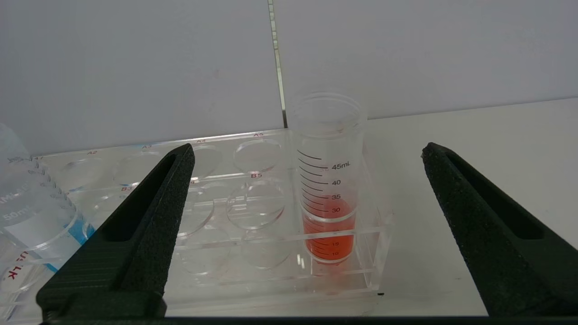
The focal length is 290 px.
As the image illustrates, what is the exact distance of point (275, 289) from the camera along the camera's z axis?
0.634 feet

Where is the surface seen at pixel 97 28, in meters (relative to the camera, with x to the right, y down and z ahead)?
(-0.156, -0.109, 0.238)

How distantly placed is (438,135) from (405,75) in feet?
0.230

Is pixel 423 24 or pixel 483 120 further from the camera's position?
pixel 483 120

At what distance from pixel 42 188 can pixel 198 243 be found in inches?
4.04

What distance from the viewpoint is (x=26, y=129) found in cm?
30.4

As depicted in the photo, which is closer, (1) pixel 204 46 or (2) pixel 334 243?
(2) pixel 334 243

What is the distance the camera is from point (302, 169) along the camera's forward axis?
123 millimetres

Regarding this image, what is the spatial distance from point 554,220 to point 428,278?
0.365 feet

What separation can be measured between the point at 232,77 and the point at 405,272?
21.5 centimetres

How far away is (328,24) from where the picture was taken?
0.244 meters

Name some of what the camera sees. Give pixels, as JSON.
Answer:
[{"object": "clear rack", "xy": [253, 211]}]

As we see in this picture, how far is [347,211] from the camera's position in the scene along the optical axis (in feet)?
0.447

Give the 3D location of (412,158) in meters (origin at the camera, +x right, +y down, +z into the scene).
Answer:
(0.120, -0.002, 0.276)

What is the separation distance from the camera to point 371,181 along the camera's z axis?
25.4 cm

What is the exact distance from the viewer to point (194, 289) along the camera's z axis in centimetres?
19.8

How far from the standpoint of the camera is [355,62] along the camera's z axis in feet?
0.881

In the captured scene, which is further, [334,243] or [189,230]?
[189,230]
